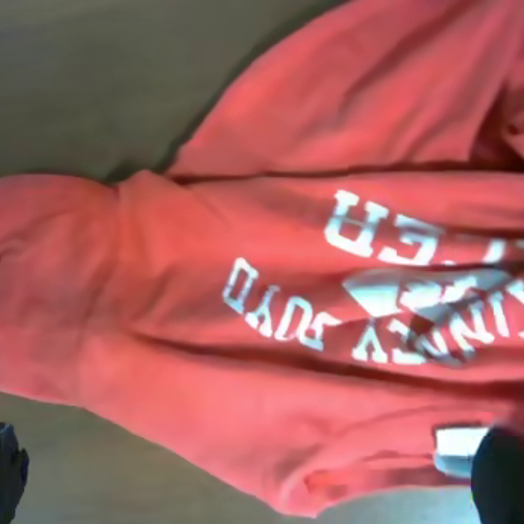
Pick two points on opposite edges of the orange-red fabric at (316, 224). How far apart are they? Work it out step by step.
Physical span ≈ 31.7 cm
Edge pixels: (281, 43), (370, 492)
Span in pixels = √((370 - 281)² + (492 - 43)²) = 458 px
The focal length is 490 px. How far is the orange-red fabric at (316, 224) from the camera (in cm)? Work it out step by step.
Distance = focal length × physical span / span in pixels = 490 × 31.7 / 458 = 33.9 cm
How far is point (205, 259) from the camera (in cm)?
35.3
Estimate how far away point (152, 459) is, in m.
0.347
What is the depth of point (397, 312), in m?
0.324
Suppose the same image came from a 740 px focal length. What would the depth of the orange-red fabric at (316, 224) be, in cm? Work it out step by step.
Distance = focal length × physical span / span in pixels = 740 × 31.7 / 458 = 51.2 cm
